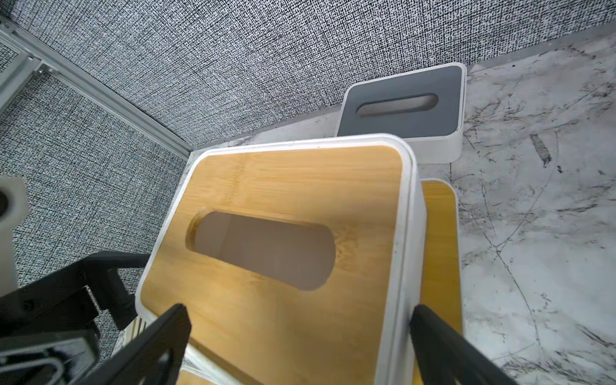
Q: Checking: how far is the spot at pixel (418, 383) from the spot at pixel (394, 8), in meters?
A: 0.442 m
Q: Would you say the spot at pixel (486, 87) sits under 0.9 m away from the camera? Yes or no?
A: yes
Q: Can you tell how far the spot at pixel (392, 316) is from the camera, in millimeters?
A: 85 mm
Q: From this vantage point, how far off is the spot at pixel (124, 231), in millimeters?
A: 648 mm
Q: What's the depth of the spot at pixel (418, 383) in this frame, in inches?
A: 4.6 in
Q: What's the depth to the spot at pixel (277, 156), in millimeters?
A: 145 mm
